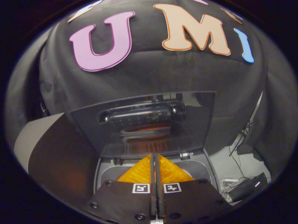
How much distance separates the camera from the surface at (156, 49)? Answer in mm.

310 millimetres

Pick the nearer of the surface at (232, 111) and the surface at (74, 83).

the surface at (74, 83)

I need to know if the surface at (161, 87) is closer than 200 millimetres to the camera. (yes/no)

no

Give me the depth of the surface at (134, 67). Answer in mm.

352 millimetres

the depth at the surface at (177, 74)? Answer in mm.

376 millimetres

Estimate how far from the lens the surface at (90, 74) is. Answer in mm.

353 millimetres

